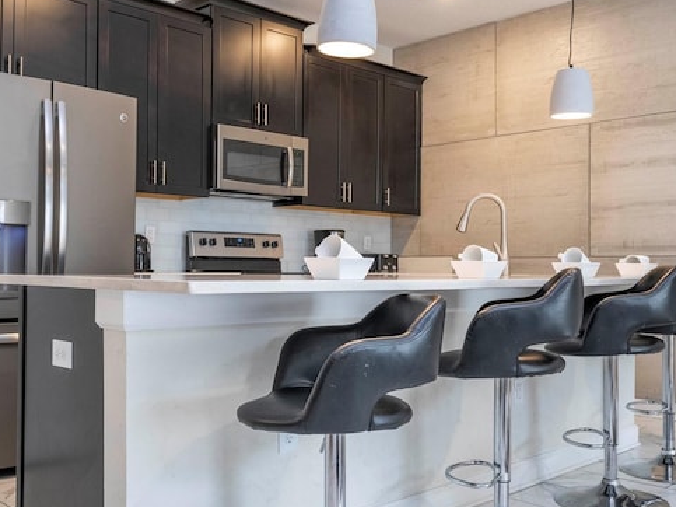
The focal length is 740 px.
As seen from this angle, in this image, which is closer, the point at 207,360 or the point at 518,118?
the point at 207,360

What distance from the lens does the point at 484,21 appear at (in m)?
5.92

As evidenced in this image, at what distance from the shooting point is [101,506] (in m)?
2.08

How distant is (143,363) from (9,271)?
5.82ft

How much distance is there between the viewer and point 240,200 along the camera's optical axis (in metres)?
5.48

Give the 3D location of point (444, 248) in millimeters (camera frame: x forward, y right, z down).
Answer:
(6272, 903, -41)

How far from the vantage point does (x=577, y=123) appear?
5.41 m

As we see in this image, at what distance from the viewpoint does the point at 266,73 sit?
5.15 metres

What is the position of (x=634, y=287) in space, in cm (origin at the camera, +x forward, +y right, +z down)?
(319, 129, 15)

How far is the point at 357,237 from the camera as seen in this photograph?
6434 millimetres

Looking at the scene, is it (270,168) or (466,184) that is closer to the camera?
(270,168)

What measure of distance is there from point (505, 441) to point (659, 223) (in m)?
3.03

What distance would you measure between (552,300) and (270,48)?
3.42m

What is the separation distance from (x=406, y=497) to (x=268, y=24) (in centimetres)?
354

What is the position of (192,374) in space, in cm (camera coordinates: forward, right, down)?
(215, -42, 35)

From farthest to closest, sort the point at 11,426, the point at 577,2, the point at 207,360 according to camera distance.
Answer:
the point at 577,2 > the point at 11,426 > the point at 207,360

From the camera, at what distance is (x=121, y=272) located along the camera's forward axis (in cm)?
378

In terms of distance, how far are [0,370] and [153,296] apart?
1.80 meters

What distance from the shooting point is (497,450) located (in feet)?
8.27

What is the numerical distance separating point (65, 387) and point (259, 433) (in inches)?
24.1

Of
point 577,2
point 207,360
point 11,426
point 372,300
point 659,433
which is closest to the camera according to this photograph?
point 207,360

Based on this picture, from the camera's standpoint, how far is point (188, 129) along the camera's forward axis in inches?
186

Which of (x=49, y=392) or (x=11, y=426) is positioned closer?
(x=49, y=392)
